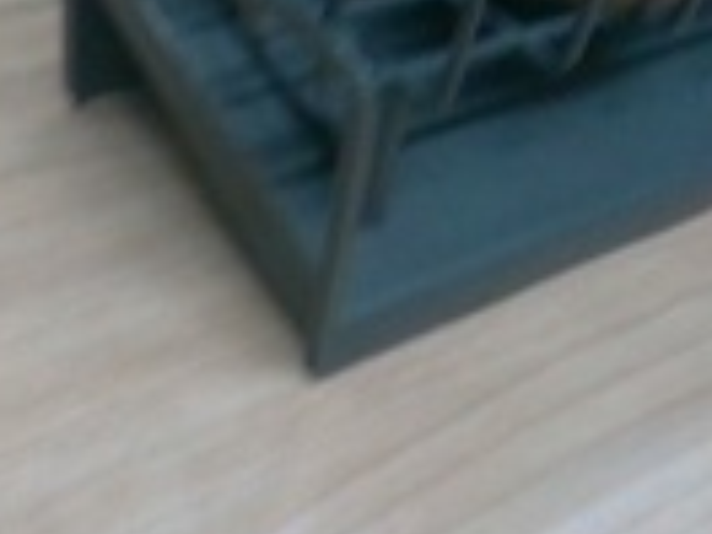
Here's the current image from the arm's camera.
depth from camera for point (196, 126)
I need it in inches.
8.5 inches.

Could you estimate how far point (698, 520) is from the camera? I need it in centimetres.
20.0 centimetres.

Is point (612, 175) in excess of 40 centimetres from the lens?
No.

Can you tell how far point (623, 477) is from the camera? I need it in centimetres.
20.4 centimetres.

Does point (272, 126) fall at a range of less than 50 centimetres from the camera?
Yes.

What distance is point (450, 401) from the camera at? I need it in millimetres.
209 millimetres.

